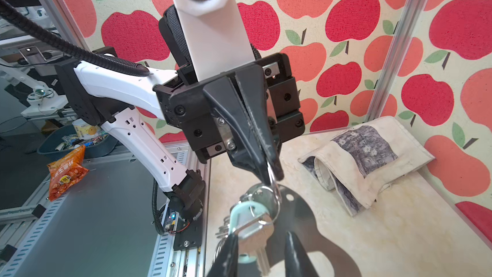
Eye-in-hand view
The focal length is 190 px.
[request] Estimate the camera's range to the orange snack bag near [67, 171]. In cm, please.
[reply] 64.3 centimetres
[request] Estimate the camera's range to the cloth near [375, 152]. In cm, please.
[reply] 62.8 centimetres
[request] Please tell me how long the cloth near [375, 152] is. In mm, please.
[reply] 348 millimetres
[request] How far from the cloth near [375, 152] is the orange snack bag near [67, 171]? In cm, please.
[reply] 102.2 centimetres
